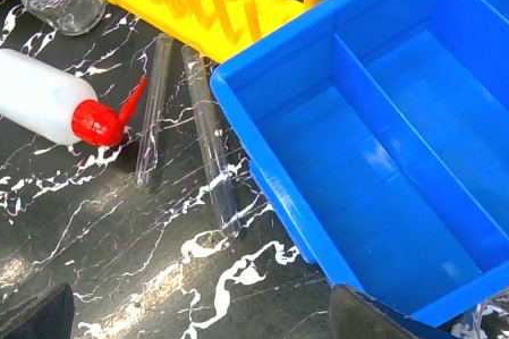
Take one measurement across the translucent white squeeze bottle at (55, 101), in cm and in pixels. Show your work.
Actual size ~ 6.0 cm
Opposite edges: (48, 140), (62, 71)
Size in the image = sqrt((62 - 48)**2 + (140 - 71)**2) = 70 px
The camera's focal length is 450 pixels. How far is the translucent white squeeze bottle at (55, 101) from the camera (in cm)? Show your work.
Distance = focal length * actual size / size in the image = 450 * 6.0 / 70 = 38.6 cm
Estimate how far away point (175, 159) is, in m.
0.38
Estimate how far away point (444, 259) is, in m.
0.29
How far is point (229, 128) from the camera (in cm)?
37.1
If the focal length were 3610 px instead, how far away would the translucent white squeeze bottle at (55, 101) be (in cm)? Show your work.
Distance = focal length * actual size / size in the image = 3610 * 6.0 / 70 = 309.4 cm
